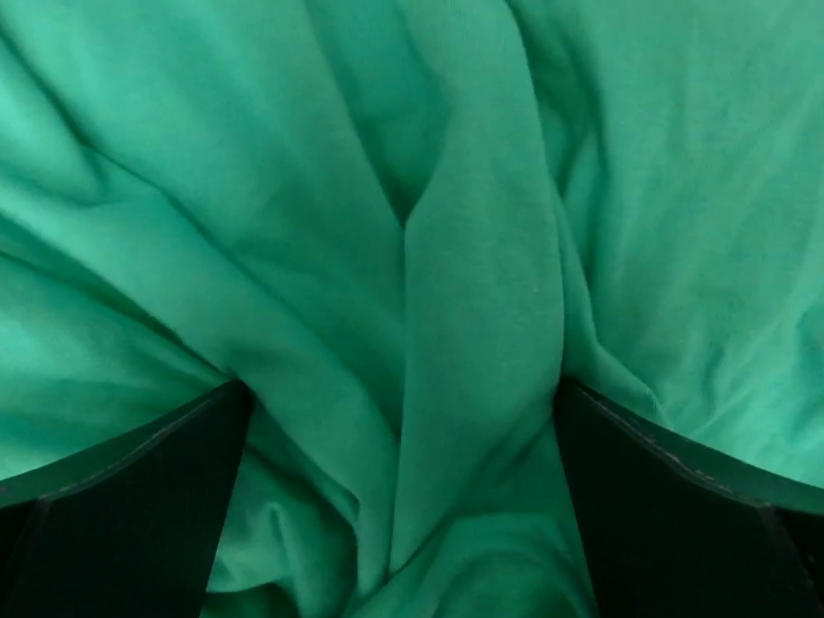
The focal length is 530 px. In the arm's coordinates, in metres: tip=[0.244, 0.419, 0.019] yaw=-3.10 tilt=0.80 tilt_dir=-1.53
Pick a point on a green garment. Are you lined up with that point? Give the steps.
Green garment: at (390, 212)
Where the gripper would land, going straight down: (397, 397)
Error right in the picture ≈ 0.000 m
Error up in the picture ≈ 0.046 m
Picture right, in the arm's axes = (cos(yaw), sin(yaw)) = (cos(-3.10), sin(-3.10)) = (-0.999, -0.042)
Picture up, in the arm's axes = (-sin(yaw), cos(yaw)) = (0.042, -0.999)
Move = error right × picture right + error up × picture up = 0.000 × (-0.999, -0.042) + 0.046 × (0.042, -0.999) = (0.002, -0.046) m
New position = tip + move = (0.244, 0.419) + (0.002, -0.046) = (0.246, 0.373) m
Distance to move = √(0.002² + (-0.046)²) = 0.046 m
Lined up (within 0.02 m)? 0.046 ≥ 0.02, so no
